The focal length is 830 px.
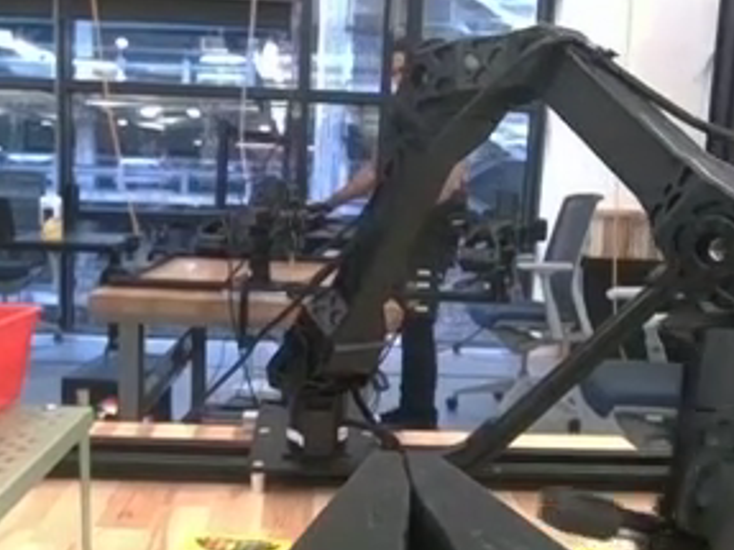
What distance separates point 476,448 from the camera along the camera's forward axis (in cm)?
79.0

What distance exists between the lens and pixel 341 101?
13.108 ft

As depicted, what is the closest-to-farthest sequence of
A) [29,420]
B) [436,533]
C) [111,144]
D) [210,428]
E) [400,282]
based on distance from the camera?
1. [436,533]
2. [29,420]
3. [400,282]
4. [210,428]
5. [111,144]

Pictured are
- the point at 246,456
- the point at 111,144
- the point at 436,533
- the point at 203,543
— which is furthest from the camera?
the point at 111,144

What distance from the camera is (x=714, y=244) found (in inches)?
17.64

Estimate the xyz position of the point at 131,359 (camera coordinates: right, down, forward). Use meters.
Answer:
(-0.559, 0.201, 1.936)

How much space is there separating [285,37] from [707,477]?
3.794m

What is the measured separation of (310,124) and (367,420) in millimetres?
3293

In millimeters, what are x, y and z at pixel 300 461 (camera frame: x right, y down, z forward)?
(-63, 175, 764)

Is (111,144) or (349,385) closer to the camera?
(349,385)

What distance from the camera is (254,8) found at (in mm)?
3904

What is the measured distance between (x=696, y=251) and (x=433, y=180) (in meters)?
0.238

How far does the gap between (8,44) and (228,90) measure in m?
0.996

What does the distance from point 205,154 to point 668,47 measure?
2202 millimetres

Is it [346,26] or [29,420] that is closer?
[29,420]

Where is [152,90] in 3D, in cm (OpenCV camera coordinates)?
(-98.9, -83.8, 383.7)

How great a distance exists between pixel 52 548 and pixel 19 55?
11.854 ft

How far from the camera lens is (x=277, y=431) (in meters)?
0.813

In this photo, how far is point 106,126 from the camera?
379.7 cm

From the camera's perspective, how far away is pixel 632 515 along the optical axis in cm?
44.0

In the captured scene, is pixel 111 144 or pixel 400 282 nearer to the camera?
pixel 400 282

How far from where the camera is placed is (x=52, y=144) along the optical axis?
3.764 meters

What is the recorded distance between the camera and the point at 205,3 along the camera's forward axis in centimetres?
387.0
